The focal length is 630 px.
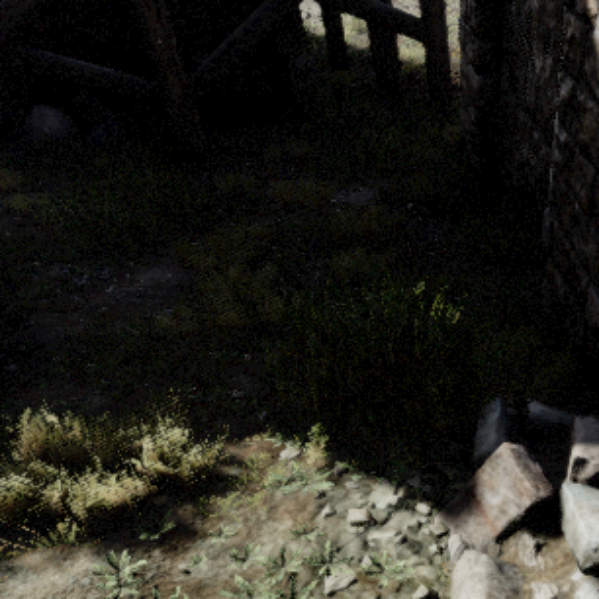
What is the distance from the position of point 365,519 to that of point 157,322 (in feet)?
11.6

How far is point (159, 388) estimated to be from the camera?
4755 millimetres

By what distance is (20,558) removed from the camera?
3134mm

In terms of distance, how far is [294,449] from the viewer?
378 centimetres

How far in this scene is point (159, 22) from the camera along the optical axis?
33.8 ft

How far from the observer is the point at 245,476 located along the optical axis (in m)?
3.54

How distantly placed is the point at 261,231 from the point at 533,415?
5.23 m

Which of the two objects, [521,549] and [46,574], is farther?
[46,574]

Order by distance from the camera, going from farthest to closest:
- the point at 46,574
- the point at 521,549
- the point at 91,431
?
the point at 91,431 > the point at 46,574 > the point at 521,549

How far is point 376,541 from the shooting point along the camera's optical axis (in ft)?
9.59

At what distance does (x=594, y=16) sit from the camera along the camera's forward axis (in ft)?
12.3

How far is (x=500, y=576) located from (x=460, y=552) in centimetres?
35

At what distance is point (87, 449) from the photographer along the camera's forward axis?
3.95 metres

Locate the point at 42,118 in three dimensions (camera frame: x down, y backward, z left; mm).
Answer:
(-2634, -11664, 3887)

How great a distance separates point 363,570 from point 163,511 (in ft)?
3.91

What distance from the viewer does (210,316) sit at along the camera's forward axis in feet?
19.0

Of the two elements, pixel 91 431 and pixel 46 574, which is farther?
pixel 91 431

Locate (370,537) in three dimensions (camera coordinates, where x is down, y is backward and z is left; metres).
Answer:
(1.19, -2.96, -0.35)

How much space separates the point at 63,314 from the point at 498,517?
4.75 m

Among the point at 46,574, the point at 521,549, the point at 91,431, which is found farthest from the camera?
the point at 91,431

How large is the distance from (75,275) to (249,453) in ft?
12.5

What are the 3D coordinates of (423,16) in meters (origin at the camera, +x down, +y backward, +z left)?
(-4.75, -11.91, -2.29)
